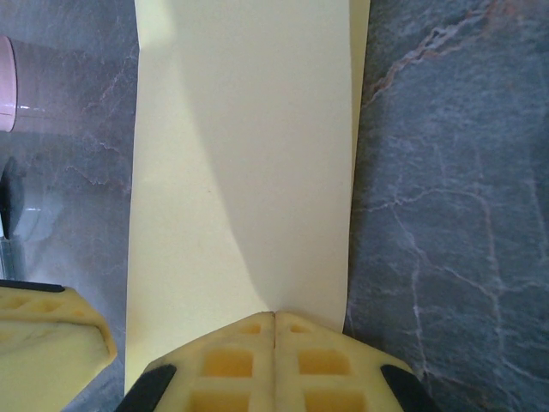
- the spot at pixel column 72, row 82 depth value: 20.4 centimetres
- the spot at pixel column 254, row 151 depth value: 9.9 centimetres
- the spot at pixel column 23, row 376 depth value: 9.3 centimetres
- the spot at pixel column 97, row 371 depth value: 11.3 centimetres
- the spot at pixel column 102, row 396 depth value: 20.5 centimetres
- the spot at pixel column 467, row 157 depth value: 6.1 centimetres
